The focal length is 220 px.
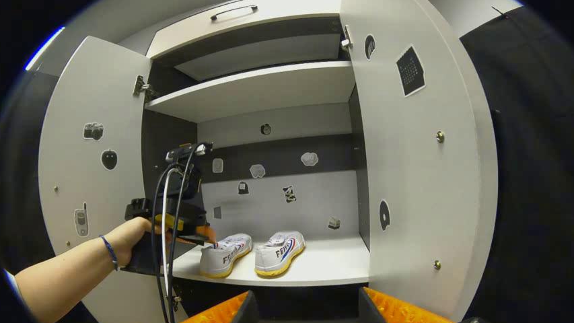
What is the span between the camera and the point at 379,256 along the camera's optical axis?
0.891 feet

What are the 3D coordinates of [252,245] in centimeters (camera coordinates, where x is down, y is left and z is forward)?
(28.1, 10.7, 58.7)

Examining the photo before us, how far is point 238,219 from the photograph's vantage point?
0.668 metres

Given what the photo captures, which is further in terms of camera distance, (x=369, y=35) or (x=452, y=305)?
(x=369, y=35)

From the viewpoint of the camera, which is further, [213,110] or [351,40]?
[213,110]

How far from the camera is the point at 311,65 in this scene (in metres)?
0.400

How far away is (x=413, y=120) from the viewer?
15.3 centimetres

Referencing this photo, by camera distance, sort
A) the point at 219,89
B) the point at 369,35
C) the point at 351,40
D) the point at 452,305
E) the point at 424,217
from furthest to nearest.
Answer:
the point at 219,89 > the point at 351,40 > the point at 369,35 > the point at 424,217 > the point at 452,305

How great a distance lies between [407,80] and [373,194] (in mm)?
212

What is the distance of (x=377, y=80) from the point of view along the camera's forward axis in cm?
22.9

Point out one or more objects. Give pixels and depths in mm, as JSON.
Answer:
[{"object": "doors", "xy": [423, 166], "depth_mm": 142}]

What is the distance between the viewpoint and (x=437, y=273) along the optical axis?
10.6 cm

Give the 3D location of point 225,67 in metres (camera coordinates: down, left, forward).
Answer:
(-0.365, 0.210, 0.642)

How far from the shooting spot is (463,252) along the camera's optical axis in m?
0.081

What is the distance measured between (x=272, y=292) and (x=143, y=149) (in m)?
0.623

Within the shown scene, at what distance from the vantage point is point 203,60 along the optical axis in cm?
56.4

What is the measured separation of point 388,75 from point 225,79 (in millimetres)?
346

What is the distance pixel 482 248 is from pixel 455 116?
8.5 cm
